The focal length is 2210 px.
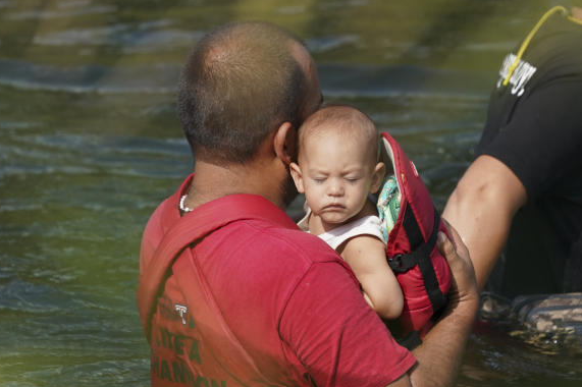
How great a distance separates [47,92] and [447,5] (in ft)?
55.1

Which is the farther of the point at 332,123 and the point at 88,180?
the point at 88,180

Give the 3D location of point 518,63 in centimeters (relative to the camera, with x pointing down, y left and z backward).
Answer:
(-51, -90, -874)

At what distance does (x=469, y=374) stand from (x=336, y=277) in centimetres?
352

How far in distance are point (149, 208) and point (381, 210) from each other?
7868 millimetres

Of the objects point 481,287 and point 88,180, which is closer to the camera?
point 481,287

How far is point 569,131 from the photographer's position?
326 inches

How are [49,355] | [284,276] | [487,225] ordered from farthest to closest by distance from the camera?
1. [49,355]
2. [487,225]
3. [284,276]

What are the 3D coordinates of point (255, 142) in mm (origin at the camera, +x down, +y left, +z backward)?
(-136, 94, -5858)

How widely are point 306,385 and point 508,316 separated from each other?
3.90 meters

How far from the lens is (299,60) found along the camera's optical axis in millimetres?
5632

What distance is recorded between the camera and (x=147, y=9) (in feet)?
6.53

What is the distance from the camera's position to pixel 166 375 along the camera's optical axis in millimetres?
6316

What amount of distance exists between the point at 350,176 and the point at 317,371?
2.35 feet

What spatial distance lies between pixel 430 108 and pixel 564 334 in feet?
28.9

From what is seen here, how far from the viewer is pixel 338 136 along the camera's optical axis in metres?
5.79

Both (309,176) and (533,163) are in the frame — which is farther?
(533,163)

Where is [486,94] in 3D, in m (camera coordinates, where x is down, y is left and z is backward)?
(-0.79, -1.56, -17.70)

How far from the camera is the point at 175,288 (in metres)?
5.73

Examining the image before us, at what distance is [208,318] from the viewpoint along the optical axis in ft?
18.3

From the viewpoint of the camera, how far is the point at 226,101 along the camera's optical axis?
5.76 m

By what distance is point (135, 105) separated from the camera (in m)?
3.36

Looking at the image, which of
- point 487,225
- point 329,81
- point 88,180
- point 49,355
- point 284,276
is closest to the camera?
point 284,276
